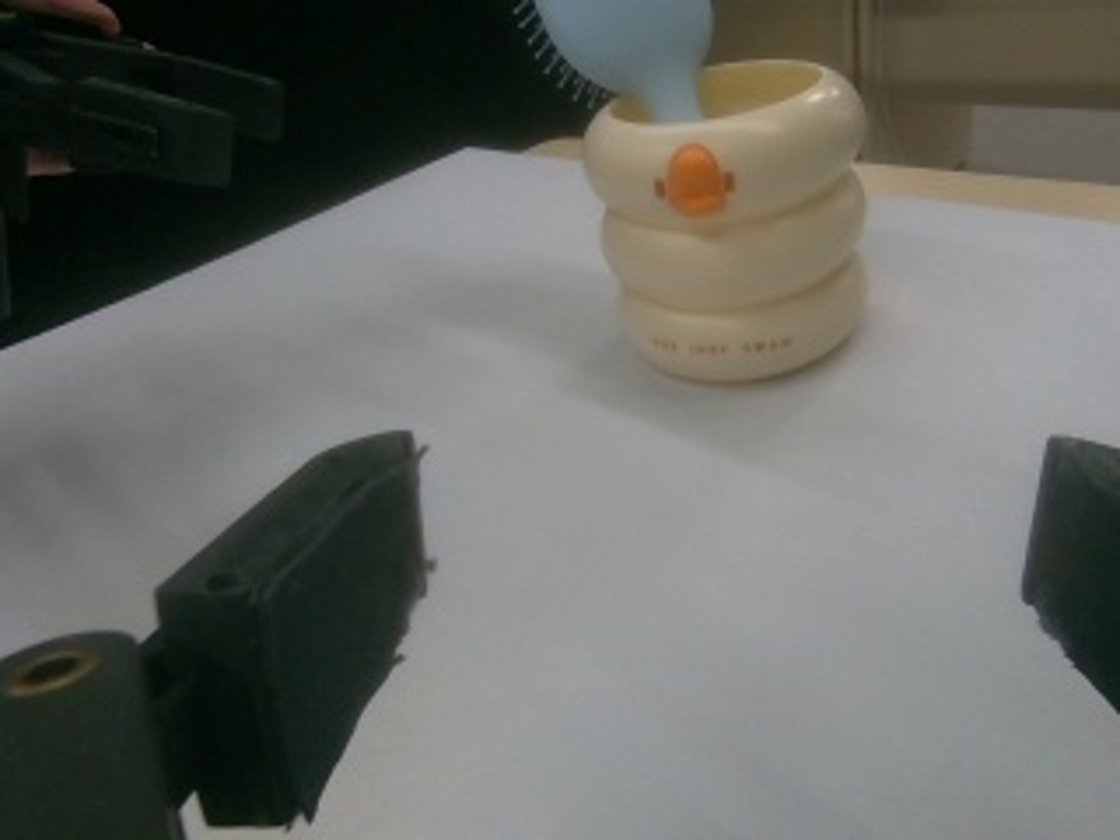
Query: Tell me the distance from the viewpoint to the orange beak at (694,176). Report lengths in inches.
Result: approximately 9.5 inches
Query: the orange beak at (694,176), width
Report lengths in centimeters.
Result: approximately 2.1 centimeters
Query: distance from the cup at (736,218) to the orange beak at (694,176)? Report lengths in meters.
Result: approximately 0.021 meters
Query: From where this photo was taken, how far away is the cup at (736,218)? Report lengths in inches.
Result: approximately 9.9 inches
